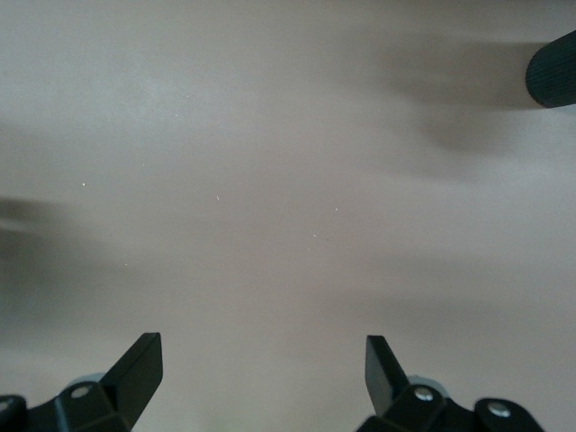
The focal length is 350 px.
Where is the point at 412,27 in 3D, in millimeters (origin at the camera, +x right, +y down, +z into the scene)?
(182, -283, 514)

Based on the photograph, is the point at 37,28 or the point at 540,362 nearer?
the point at 37,28

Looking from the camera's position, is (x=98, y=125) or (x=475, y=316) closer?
(x=98, y=125)

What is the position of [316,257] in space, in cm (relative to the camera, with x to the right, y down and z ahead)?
(4.3, 6.7, 57.5)

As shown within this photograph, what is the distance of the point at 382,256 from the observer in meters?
0.57

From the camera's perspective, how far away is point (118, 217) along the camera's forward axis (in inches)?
22.51

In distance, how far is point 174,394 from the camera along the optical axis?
2.041 feet

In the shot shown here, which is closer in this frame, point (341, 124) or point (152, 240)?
point (341, 124)

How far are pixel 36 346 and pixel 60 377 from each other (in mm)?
71

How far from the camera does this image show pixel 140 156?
1.821 feet

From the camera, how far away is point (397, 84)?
52.7cm

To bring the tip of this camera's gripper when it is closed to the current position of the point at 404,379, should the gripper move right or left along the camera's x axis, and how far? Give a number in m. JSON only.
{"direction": "right", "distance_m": 0.049}

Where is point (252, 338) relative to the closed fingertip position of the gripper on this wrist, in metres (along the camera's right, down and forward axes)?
(-0.055, 0.150, 0.437)

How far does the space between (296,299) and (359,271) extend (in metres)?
0.12

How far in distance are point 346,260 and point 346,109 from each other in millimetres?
241

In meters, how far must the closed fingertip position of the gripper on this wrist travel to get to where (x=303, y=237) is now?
0.41

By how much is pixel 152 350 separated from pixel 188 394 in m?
0.56

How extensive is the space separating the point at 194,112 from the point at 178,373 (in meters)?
0.45

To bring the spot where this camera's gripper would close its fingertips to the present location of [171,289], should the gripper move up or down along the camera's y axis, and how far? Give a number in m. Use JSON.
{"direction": "down", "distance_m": 0.063}

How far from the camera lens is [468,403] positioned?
610 millimetres

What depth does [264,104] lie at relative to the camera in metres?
0.54

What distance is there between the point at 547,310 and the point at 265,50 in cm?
62.4

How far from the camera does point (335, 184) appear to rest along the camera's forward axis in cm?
55.5

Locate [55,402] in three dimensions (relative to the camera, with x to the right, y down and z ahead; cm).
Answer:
(-6.9, 5.5, 10.2)

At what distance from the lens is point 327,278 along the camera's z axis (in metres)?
0.58
